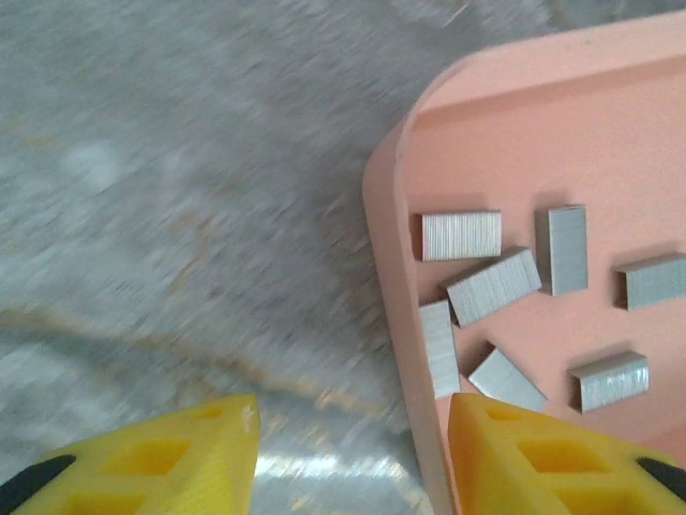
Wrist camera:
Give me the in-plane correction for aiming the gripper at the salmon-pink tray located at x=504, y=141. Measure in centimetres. The planar move that aligns the end effector with the salmon-pink tray located at x=504, y=141 is 3.9 cm right and 5.2 cm up.
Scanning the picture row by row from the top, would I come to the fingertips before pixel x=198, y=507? Yes.
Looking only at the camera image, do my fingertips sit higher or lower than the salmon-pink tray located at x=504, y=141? The fingertips are lower in the camera image.
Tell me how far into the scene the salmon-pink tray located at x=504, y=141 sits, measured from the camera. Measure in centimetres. From the viewpoint of this photo, the salmon-pink tray located at x=504, y=141 is 11.0 cm away.
